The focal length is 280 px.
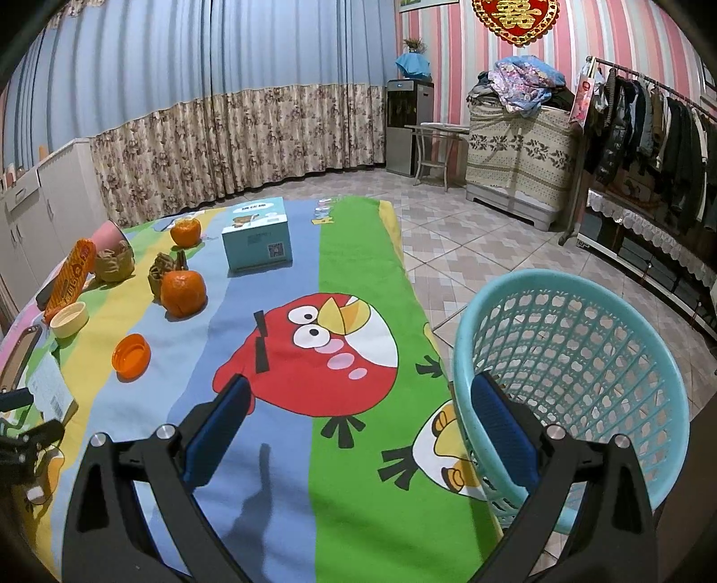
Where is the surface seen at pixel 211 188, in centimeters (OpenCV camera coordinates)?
(-125.7, -90.1, 197.8)

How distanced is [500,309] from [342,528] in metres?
0.214

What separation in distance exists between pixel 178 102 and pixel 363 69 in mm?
1768

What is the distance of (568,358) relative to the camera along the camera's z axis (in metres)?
0.260

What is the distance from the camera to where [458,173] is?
87.53 inches

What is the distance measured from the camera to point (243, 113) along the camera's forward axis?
1793 millimetres

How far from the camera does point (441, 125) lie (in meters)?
1.988

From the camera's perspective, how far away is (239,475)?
11.1cm

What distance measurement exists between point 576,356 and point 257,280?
368mm

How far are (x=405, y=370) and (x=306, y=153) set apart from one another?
8.668 ft

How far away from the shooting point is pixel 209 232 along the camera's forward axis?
36.5cm

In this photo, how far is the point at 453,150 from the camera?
2154 mm

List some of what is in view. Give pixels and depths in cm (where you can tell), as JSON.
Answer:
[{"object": "light blue box", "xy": [258, 240], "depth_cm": 26.4}, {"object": "clothes rack", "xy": [650, 126]}, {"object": "teal mesh basket", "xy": [583, 359]}]

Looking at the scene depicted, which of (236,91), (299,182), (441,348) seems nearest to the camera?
(441,348)

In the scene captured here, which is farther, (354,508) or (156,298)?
(156,298)

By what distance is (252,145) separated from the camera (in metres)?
2.022

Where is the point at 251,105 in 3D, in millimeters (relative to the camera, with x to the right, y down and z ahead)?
(-913, -1590, 1797)

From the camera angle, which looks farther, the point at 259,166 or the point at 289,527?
the point at 259,166
